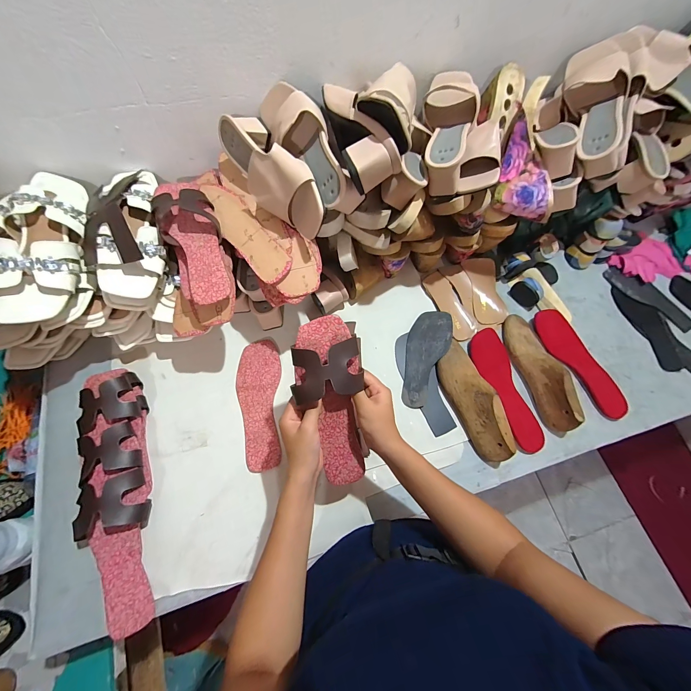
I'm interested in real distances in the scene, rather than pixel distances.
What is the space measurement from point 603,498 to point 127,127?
6.481 feet

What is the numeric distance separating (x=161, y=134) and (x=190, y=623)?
1.392 meters

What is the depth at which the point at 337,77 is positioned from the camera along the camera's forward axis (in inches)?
19.32

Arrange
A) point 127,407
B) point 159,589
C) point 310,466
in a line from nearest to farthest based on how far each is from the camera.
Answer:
point 310,466 → point 159,589 → point 127,407

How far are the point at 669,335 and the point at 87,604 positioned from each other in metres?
1.225

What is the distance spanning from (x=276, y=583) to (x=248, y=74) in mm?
699

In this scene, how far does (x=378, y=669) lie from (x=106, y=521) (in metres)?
0.437

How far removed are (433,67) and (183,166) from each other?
48.7 cm

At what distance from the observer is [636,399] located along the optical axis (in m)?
0.615

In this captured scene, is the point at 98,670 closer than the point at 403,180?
No

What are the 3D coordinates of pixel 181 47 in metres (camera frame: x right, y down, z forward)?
(-0.230, -0.417, 0.412)

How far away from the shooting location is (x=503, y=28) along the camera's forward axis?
0.501m

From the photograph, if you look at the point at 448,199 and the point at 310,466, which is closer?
the point at 310,466

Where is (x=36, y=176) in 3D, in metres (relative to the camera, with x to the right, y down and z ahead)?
(-0.502, -0.276, 0.480)

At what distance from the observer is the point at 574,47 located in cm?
57.2

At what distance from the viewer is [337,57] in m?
0.468

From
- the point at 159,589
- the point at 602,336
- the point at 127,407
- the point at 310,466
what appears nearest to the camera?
the point at 310,466

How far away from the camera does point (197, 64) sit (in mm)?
433

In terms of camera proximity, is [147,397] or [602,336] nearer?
[147,397]

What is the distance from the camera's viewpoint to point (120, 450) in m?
0.477

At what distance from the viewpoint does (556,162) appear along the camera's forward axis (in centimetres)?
50.6

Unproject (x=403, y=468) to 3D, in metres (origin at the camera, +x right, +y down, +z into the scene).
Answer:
(0.074, 0.157, 0.377)

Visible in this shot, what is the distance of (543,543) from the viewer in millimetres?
1176
